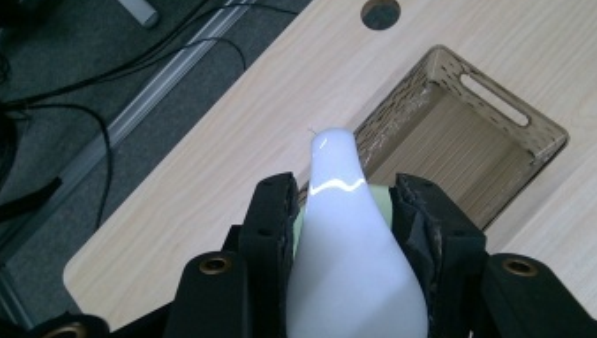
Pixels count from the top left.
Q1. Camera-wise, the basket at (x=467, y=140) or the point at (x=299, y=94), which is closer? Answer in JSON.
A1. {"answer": "basket at (x=467, y=140)"}

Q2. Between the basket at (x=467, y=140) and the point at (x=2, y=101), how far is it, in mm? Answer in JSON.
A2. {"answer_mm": 1720}

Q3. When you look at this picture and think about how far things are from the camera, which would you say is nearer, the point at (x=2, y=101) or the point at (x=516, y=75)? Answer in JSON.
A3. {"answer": "point at (x=516, y=75)"}

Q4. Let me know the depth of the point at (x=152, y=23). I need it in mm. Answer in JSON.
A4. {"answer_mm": 1383}

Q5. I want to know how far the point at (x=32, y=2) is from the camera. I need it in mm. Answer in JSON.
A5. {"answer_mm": 1577}

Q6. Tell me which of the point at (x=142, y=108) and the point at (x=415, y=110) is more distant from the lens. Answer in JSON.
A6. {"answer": "point at (x=142, y=108)"}

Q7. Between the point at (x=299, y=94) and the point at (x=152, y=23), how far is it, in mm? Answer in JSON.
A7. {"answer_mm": 1106}

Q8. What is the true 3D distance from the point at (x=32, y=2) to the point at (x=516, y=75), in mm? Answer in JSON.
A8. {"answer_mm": 1821}

